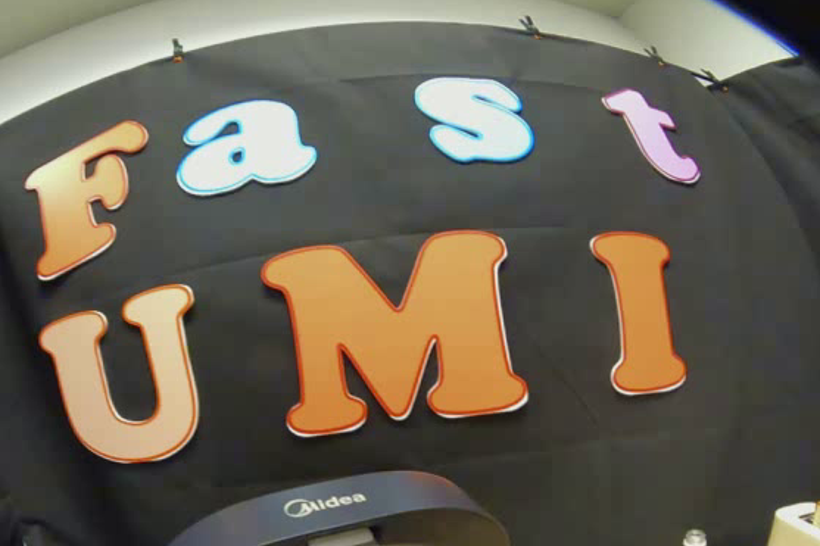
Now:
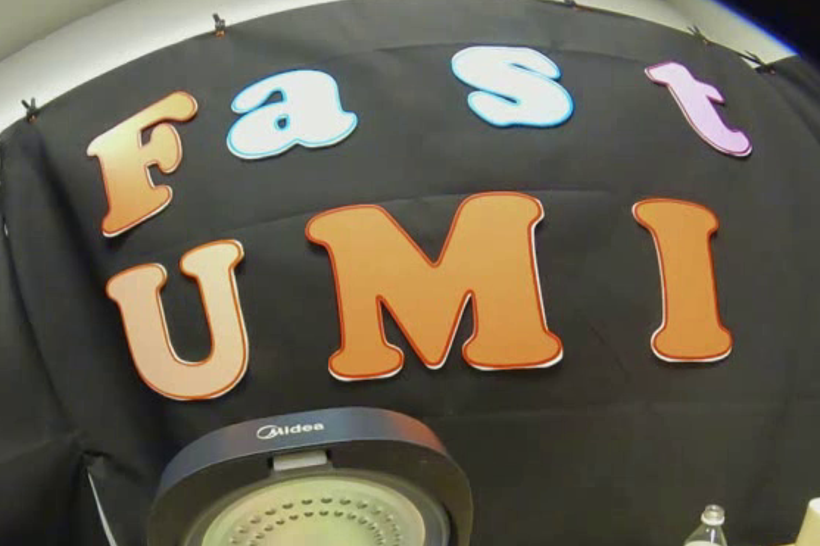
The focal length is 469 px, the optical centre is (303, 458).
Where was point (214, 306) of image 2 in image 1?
[160, 358]
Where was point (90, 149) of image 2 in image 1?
[29, 182]
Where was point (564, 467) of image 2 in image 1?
[533, 507]
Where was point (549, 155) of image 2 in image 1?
[510, 191]
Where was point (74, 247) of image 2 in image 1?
[5, 293]
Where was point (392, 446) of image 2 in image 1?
[443, 515]
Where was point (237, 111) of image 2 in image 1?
[190, 143]
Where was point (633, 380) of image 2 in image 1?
[595, 416]
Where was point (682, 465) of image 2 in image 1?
[645, 493]
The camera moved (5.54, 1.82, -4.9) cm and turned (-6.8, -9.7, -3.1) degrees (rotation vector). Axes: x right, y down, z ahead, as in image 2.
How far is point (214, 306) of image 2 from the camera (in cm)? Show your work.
In image 1: (160, 358)
Lens distortion: too large to triangulate
Depth by eye ≈ 77.6 cm
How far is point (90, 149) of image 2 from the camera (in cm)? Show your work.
In image 1: (29, 182)
Lens distortion: too large to triangulate
Depth by eye ≈ 74.0 cm
